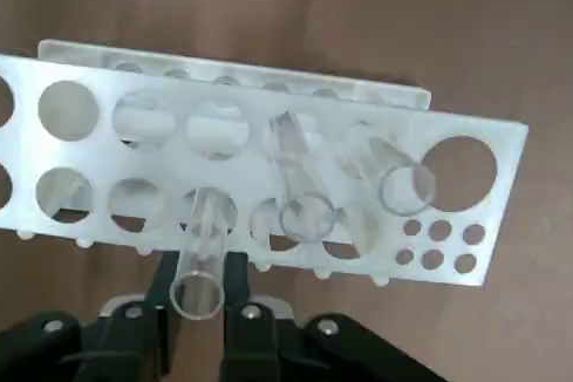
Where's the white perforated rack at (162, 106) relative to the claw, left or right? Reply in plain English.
From the hand's current position, the white perforated rack at (162, 106) is to the left.
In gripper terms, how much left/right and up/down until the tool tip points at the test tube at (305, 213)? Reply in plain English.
The horizontal and vertical correction to target the test tube at (305, 213) is 36mm right and 18mm up.
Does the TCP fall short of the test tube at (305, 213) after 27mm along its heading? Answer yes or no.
no
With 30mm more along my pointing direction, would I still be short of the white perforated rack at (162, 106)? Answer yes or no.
no
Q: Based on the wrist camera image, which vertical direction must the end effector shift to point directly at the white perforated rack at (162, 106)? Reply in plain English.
In the wrist camera frame, the gripper points at the white perforated rack at (162, 106) by going up.
